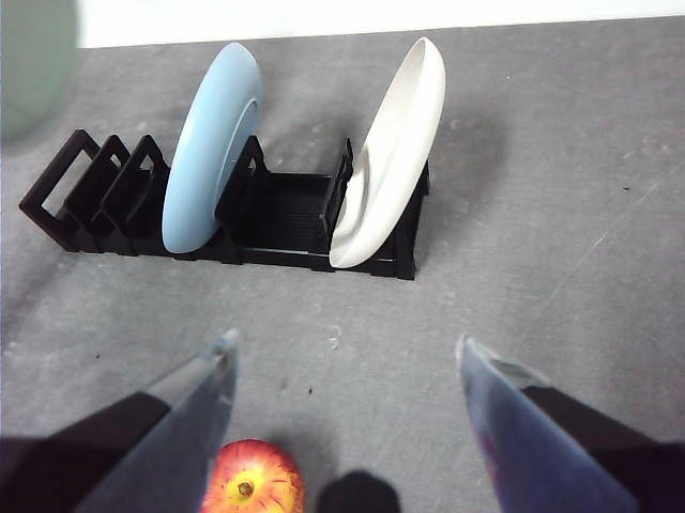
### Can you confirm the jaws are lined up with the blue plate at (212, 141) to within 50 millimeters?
no

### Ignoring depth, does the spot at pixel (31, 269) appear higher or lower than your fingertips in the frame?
The spot at pixel (31, 269) is higher in the frame.

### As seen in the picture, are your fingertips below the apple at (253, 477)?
No.

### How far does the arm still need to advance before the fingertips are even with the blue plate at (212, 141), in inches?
I'd say 10.1 inches.

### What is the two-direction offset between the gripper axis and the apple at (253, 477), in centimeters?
The gripper should go 6.3 centimeters left and 17.5 centimeters down.

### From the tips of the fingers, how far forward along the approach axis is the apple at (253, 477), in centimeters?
Approximately 12.5 centimeters.

